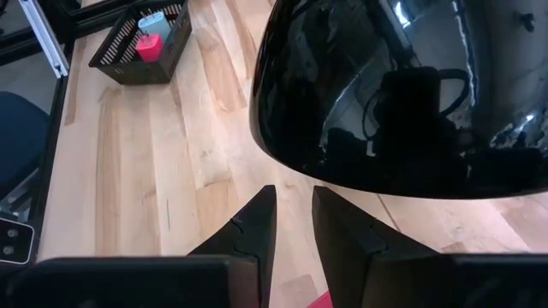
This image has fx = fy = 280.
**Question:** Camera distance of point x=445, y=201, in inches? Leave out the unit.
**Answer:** 10.2

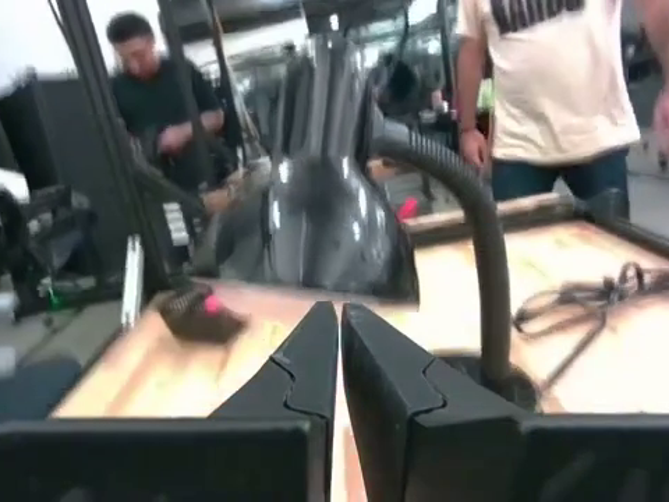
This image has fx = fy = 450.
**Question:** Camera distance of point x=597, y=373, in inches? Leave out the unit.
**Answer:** 15.7

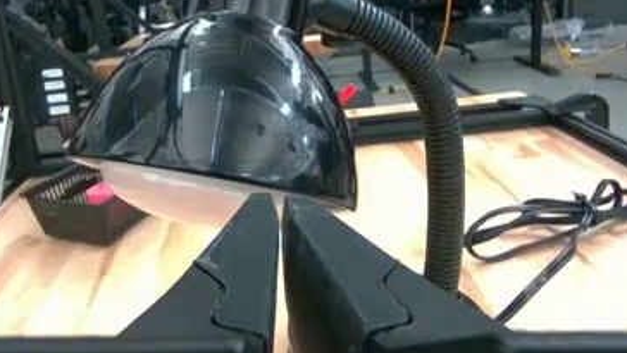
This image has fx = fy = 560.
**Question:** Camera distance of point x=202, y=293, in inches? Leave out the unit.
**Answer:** 2.7

